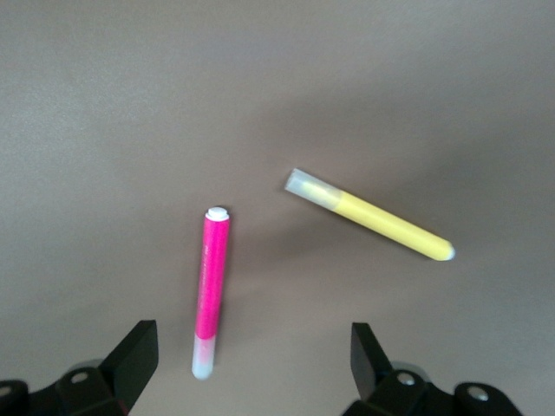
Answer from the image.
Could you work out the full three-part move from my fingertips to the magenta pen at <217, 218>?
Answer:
Left 2.9 centimetres, up 4.7 centimetres and forward 6.2 centimetres
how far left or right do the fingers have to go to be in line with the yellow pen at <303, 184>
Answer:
Right 2.8 centimetres
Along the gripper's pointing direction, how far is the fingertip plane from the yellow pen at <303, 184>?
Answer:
6.8 centimetres
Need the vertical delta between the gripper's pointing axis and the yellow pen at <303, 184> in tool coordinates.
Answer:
Up 6.9 centimetres
